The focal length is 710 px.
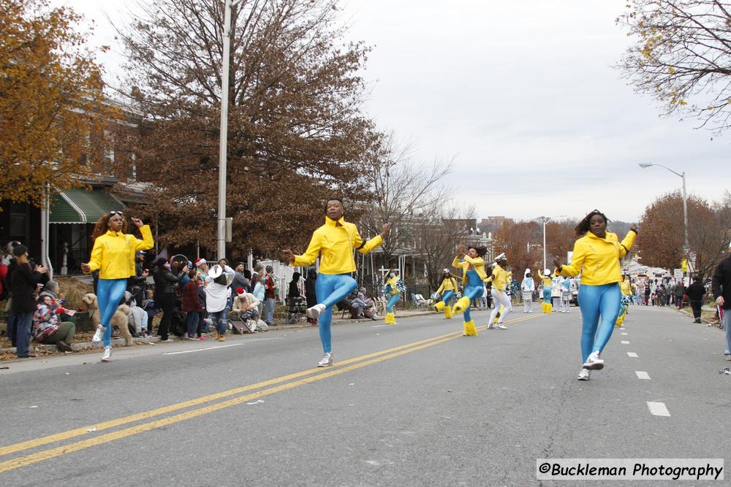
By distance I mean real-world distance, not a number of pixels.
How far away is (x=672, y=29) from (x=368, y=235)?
2296 centimetres

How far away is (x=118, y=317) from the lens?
13.6 metres

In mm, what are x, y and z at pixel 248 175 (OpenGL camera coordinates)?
(-3806, 2219, -23328)

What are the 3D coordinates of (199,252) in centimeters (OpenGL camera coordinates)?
(-760, -40, -3266)

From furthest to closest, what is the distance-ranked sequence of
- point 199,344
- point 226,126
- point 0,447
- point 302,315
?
point 302,315 → point 226,126 → point 199,344 → point 0,447

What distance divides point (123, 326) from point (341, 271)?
639cm

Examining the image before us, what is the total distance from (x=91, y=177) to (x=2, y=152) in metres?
4.44

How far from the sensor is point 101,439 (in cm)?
512

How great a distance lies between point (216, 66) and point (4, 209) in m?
8.26

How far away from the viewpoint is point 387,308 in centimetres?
2438

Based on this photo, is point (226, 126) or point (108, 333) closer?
point (108, 333)

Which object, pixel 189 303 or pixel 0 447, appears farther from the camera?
pixel 189 303

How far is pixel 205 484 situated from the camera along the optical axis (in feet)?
13.6

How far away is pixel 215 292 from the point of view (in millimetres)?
15438

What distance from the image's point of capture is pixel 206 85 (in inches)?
959

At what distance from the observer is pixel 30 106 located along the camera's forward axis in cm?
1545

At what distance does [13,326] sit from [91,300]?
66.7 inches

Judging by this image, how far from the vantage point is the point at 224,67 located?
805 inches

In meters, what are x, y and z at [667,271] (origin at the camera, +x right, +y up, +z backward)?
(33.68, -3.18, -79.62)

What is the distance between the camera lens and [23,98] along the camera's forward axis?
15.1 m

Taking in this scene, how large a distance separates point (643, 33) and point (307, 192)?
11.3 metres

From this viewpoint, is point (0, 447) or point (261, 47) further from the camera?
point (261, 47)

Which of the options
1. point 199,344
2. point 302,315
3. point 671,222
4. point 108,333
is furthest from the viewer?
point 671,222
